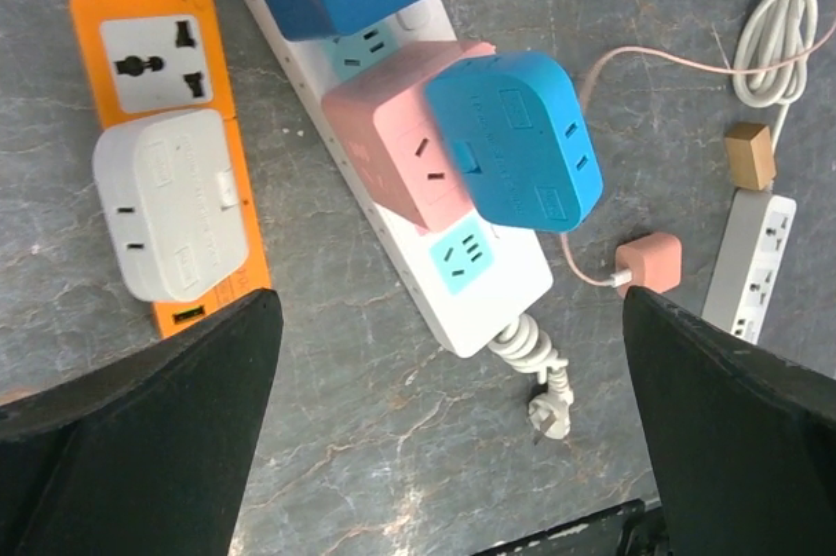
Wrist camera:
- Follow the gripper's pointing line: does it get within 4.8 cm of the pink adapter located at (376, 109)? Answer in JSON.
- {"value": true}
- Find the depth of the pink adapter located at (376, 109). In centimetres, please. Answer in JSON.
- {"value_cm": 21.7}
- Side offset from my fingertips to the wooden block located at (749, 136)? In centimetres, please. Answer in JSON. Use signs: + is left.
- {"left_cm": -23.7}
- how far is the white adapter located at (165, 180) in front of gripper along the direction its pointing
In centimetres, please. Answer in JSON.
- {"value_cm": 5.9}
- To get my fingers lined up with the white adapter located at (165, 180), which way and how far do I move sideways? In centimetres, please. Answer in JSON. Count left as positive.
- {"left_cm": 9.5}
